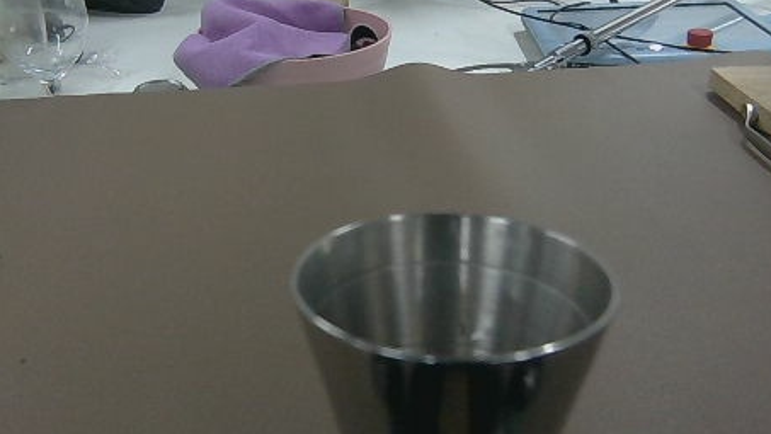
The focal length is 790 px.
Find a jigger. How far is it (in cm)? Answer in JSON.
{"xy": [455, 325], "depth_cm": 19.4}
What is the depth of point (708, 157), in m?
0.493
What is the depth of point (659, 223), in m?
0.421
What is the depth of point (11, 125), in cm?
56.5
